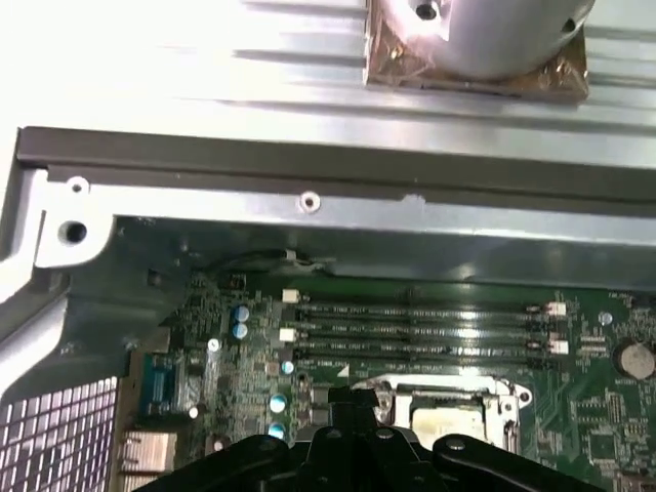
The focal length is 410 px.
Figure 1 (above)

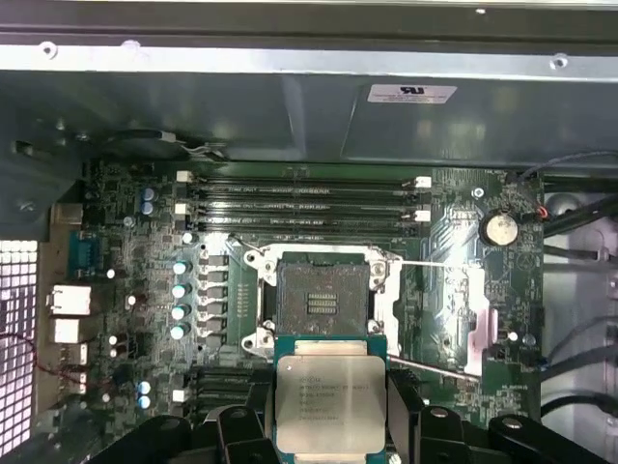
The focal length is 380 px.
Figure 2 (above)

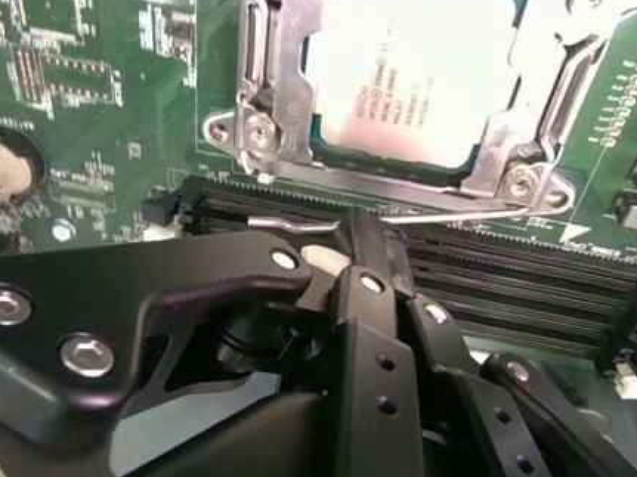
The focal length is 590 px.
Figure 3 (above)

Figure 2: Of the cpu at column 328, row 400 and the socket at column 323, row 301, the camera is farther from the socket.
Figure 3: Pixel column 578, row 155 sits 6 inches from the camera.
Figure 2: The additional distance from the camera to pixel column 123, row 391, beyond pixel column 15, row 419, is 2 inches.
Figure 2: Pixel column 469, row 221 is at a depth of 10 inches.
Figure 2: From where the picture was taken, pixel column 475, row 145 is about 8 inches away.
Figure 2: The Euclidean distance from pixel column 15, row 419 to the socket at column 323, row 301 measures 7 inches.
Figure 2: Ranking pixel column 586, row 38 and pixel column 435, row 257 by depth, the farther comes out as pixel column 435, row 257.
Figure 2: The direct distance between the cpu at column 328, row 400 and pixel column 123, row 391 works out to 7 inches.
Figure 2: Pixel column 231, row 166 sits 10 inches from the camera.
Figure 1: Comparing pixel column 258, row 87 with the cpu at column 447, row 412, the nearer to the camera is the cpu at column 447, row 412.
